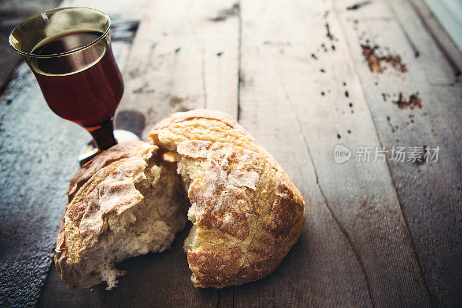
gripper aperture needed for the crusty bread piece at pixel (230, 198)? Answer: 8.2 cm
Camera-to-wine glass range? Answer: 30.3 cm
Between the crusty bread piece at pixel (230, 198) and the glass base, which is further from where the shot was taken? Answer: the glass base
